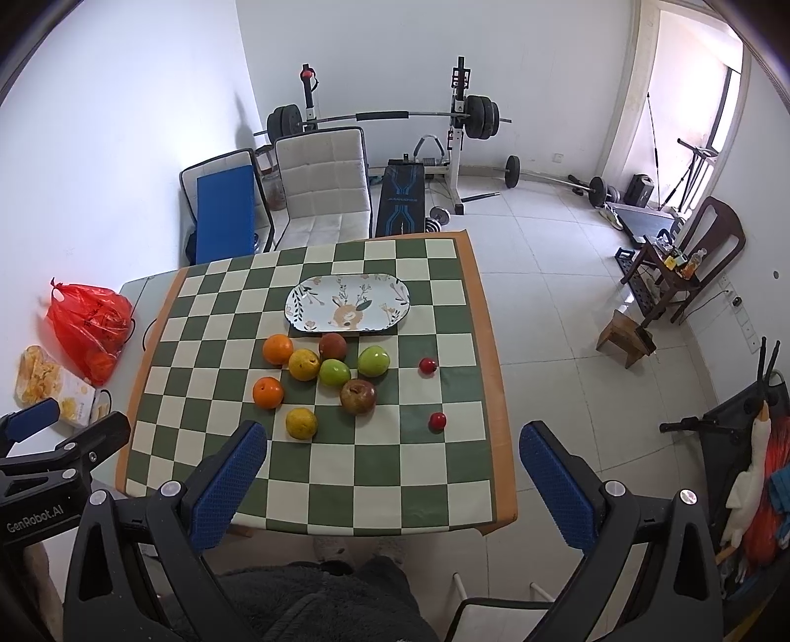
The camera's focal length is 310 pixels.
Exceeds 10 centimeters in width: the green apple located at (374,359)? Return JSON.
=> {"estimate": false}
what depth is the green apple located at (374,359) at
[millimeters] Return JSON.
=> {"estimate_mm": 550}
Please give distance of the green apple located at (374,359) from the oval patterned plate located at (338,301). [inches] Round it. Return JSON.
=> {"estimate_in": 7}
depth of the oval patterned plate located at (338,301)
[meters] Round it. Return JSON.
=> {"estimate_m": 0.66}
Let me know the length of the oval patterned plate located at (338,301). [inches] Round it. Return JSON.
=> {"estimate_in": 11}
